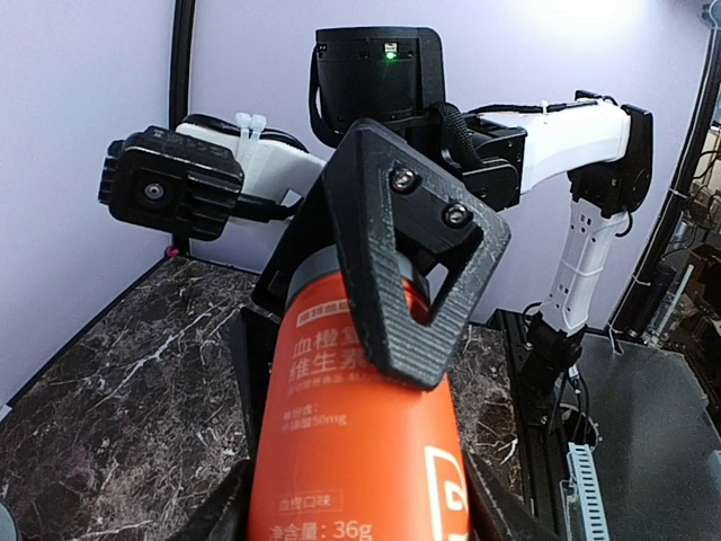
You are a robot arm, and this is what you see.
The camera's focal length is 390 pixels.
Of point 457,183 and point 379,211, which lies nearer to the camera?
=> point 379,211
Compute the depth of point 151,37 in camera coordinates. I need it in cm.
=> ~55.5 centimetres
What's the camera's distance to point 596,468? I need it in cm.
=> ~44.2 centimetres
